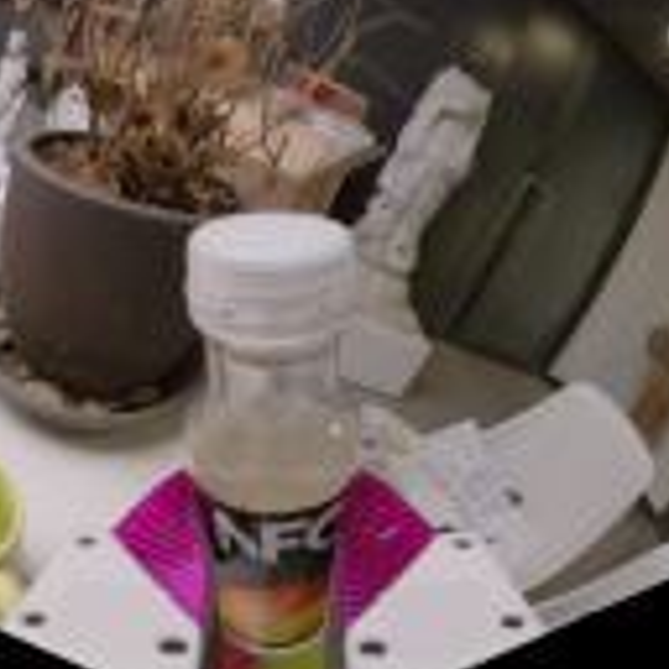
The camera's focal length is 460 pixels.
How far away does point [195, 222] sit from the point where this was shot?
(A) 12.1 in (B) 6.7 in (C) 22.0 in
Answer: A
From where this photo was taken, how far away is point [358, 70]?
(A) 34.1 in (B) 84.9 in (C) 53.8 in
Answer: B
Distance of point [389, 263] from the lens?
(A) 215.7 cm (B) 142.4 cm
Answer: A
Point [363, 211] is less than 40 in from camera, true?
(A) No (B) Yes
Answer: A
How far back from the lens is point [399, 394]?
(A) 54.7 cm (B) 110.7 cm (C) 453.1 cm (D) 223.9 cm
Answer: D
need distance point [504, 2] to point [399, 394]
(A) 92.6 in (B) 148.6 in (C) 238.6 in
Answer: A
